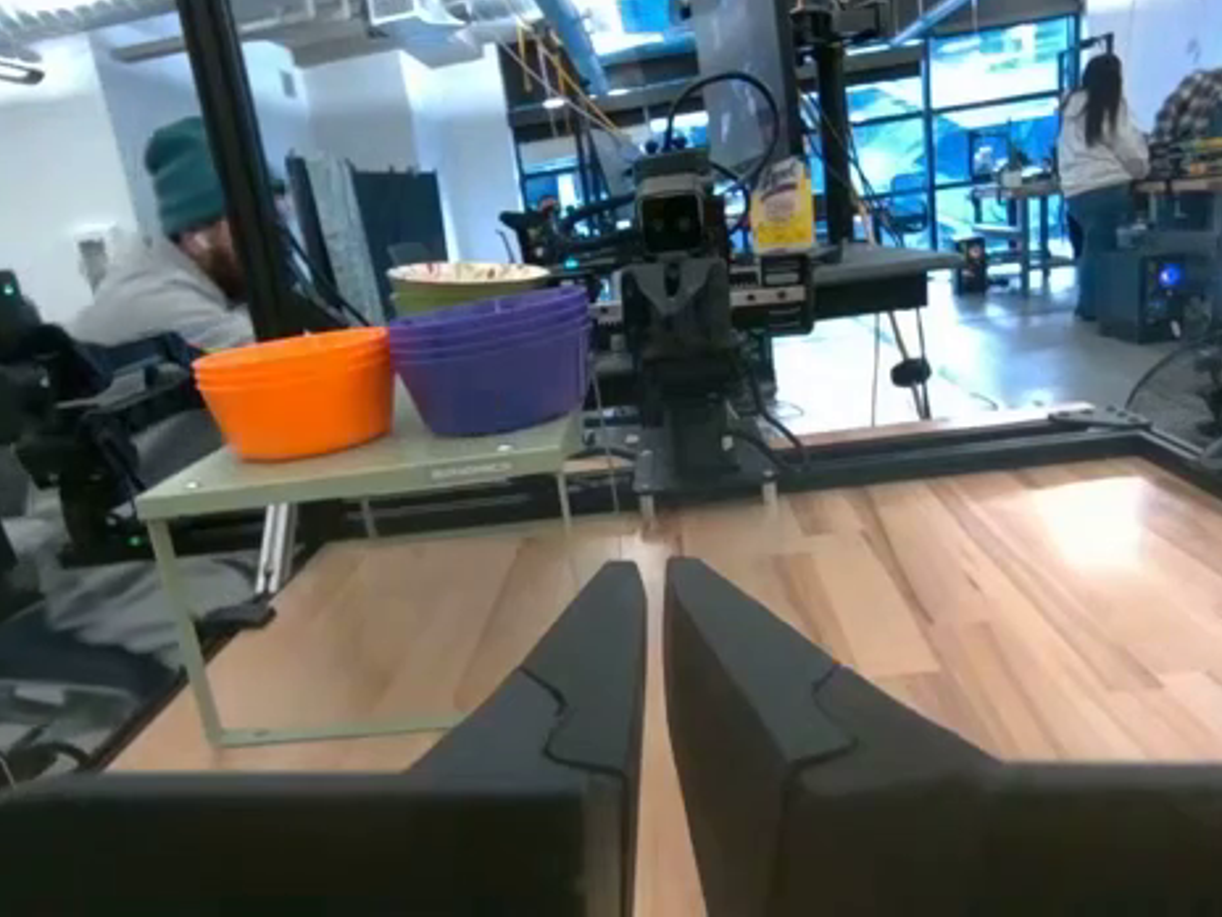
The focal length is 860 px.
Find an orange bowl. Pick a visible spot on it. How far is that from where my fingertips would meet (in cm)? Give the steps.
Where the fingertips would meet: pixel (655, 597), depth ≈ 10.9 cm
Orange bowl: pixel (283, 420), depth ≈ 48.6 cm
Forward = object depth - fingertip depth = 48.6 - 10.9 = 37.7 cm
Right of the fingertips ≈ -17.5 cm
Down from the fingertips ≈ -3.6 cm
Distance = √(forward² + right² + down²) = √(37.7² + (-17.5)² + (-3.6)²) = 41.7 cm
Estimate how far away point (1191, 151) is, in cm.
411.8
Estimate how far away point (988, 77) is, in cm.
454.1
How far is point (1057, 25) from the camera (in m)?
4.480
